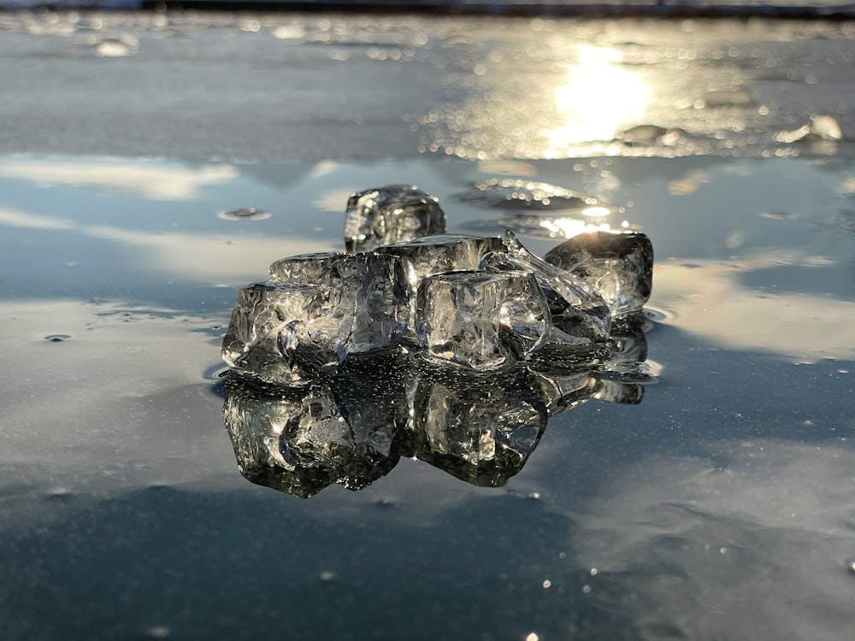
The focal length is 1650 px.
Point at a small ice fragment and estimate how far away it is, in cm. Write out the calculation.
Position in the image: (481, 317)
Endpoints: (416, 317), (550, 317)
Span in pixels = 550 - 416 = 134 px
True span ≈ 3.2 cm
Depth = focal length × true span / span in pixels = 1650 × 3.2 / 134 = 39.4 cm
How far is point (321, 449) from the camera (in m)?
0.353
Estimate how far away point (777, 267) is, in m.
0.488
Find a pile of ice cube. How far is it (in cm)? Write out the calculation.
Position in the image: (431, 295)
Endpoints: (232, 312), (650, 274)
Span in pixels = √((650 - 232)² + (312 - 274)²) = 420 px
True span ≈ 10.4 cm
Depth = focal length × true span / span in pixels = 1650 × 10.4 / 420 = 40.9 cm
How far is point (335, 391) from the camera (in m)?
0.382
